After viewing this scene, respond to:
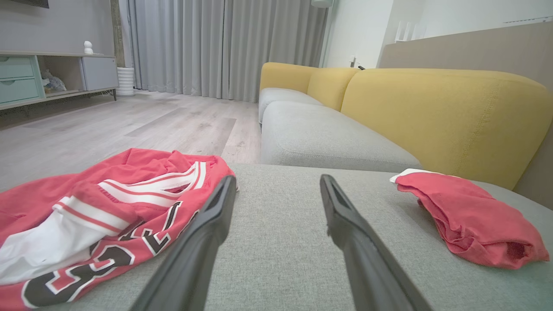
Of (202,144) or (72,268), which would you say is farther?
(202,144)

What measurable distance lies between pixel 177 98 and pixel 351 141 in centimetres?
302.2

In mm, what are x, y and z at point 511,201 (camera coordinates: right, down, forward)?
(535, 82, 453)

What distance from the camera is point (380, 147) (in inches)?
30.76

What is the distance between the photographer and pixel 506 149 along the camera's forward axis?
2.151ft

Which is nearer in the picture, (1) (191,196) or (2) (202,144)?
(1) (191,196)

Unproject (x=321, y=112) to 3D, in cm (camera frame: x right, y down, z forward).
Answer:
(26.8, -31.8, 125.9)

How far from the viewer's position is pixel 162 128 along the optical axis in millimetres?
1751

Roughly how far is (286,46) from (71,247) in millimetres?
3787

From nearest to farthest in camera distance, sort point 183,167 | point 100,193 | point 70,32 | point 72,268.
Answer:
point 72,268
point 100,193
point 183,167
point 70,32

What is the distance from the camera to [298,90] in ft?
9.274

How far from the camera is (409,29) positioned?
1640 mm

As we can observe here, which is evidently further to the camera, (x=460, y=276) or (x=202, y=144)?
(x=202, y=144)

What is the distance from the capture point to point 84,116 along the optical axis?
5.805 feet

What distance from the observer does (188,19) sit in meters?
3.098

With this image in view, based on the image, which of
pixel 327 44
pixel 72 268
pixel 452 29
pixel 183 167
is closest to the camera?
pixel 72 268

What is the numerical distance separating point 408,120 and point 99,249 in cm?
108.9

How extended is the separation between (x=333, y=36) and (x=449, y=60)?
7.277 feet

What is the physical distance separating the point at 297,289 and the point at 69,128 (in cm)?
207.8

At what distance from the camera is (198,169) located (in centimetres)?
33.9

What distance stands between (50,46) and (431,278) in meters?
3.131

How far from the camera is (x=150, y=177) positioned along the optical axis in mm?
296

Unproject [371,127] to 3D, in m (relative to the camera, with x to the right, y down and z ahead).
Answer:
(0.545, -0.219, 1.206)
